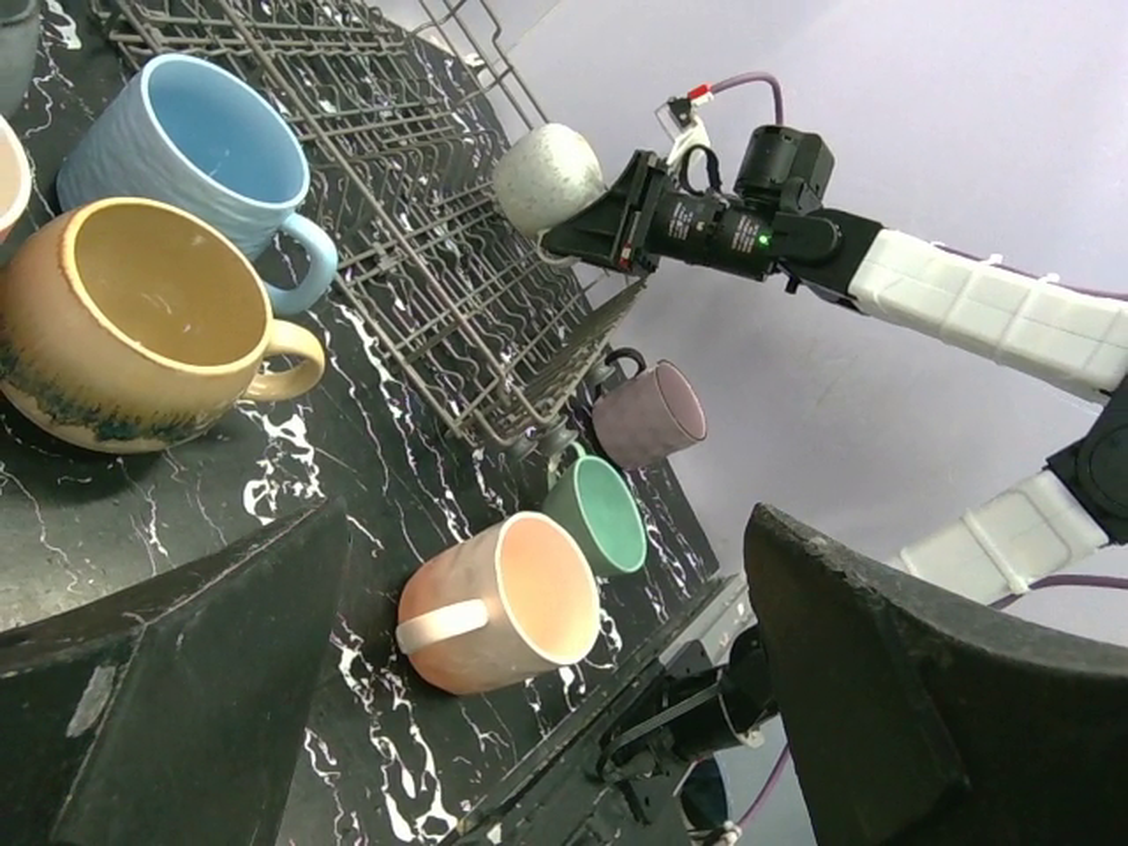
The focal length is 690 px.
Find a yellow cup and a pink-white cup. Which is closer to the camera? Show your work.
Yellow cup: at (99, 371), depth ≈ 25.3 cm
Pink-white cup: at (653, 418), depth ≈ 66.3 cm
Depths: 25.3 < 66.3
Closer: yellow cup
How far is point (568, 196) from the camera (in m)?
0.633
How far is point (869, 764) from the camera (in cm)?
8.9
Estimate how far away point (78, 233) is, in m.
0.262
